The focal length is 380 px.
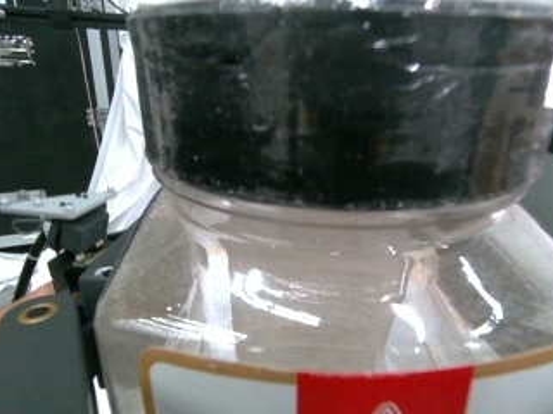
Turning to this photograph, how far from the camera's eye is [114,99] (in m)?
1.586

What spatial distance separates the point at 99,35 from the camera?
5.011 ft

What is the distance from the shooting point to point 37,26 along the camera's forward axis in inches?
57.30

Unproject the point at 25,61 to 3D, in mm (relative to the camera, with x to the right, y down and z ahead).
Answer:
(-988, -575, 1477)

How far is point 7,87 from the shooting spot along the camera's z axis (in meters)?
1.487

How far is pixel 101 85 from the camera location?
62.65 inches

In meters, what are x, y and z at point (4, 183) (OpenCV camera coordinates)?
(-1.158, -0.099, 1.603)

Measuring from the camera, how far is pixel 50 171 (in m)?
1.644

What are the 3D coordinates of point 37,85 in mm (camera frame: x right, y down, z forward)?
(-965, -492, 1516)

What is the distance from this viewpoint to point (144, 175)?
1.671 meters

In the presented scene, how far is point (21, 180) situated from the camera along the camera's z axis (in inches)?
63.76

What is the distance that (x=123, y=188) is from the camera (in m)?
1.654
